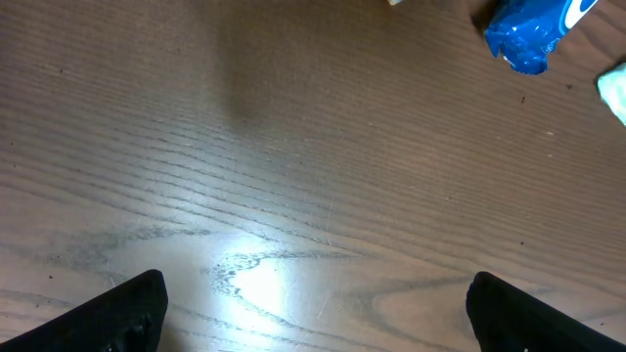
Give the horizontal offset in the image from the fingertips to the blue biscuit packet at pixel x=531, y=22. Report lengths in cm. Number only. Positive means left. -12.6
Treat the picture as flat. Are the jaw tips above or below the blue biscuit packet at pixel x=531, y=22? below
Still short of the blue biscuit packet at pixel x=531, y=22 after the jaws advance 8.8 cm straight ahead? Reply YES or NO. YES
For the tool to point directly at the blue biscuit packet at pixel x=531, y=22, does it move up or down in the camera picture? up
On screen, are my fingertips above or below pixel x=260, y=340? above
